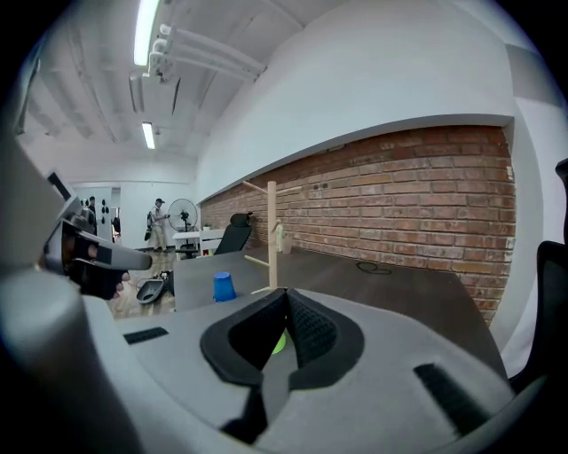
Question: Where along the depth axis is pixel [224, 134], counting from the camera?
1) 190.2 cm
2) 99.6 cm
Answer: 1

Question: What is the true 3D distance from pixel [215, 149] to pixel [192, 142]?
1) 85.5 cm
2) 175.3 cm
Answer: 2

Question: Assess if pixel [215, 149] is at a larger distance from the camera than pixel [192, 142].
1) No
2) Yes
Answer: 1

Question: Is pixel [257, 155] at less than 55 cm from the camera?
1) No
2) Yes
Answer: 1

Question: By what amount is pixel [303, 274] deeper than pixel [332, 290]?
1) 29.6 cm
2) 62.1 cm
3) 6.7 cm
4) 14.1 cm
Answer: 4

